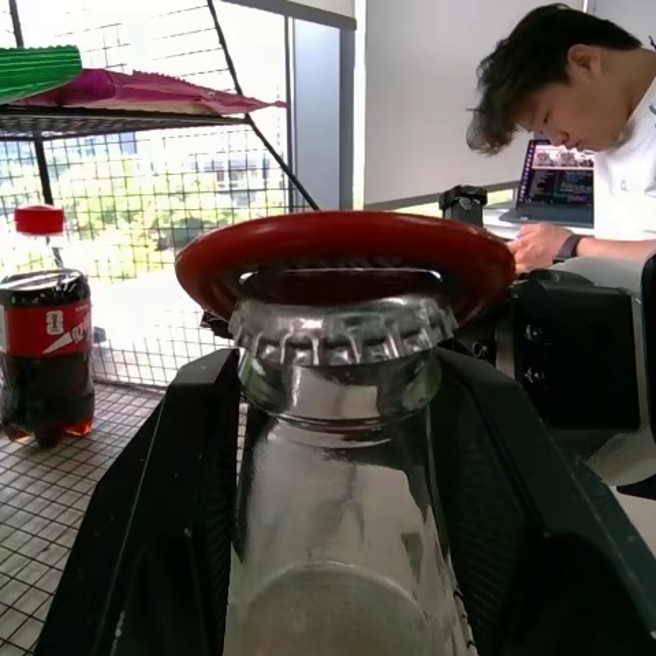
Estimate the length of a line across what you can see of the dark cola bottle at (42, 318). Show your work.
Actual size ≈ 15.9 cm
Opposite edges: (39, 205), (47, 444)
Size in the image = √((47 - 39)² + (444 - 205)²) = 239 px
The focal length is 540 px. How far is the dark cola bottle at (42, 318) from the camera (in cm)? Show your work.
Distance = focal length · actual size / size in the image = 540 · 15.9 / 239 = 35.9 cm
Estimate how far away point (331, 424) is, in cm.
8.0
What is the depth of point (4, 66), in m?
0.159
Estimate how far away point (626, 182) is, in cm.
92.5
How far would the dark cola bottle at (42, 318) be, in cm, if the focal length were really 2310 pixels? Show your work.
Distance = focal length · actual size / size in the image = 2310 · 15.9 / 239 = 153.7 cm
